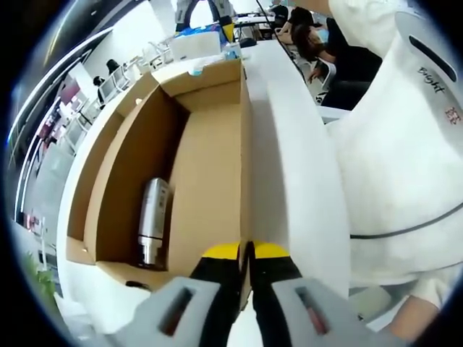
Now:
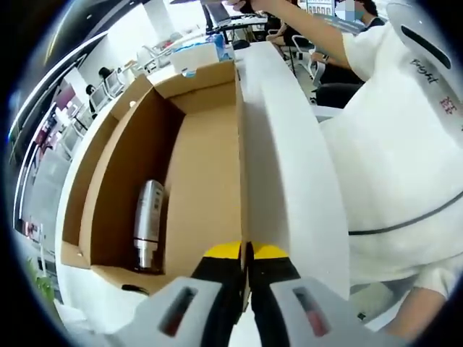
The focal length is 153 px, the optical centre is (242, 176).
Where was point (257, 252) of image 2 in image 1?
[259, 251]
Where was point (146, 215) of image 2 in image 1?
[151, 212]
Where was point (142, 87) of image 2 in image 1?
[148, 84]
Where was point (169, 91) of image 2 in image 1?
[175, 89]
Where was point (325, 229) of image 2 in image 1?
[327, 231]
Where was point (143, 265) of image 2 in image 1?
[147, 262]
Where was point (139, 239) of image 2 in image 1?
[143, 236]
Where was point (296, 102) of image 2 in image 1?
[302, 102]
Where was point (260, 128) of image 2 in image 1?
[266, 128]
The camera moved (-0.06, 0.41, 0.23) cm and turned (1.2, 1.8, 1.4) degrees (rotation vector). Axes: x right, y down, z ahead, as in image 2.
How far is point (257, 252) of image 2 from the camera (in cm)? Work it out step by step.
Match in image 1: (259, 251)
Lens distortion: too large to triangulate
Depth by eye: about 9.0 cm
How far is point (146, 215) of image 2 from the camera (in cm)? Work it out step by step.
Match in image 1: (151, 212)
Lens distortion: too large to triangulate
Depth by eye: about 16.9 cm
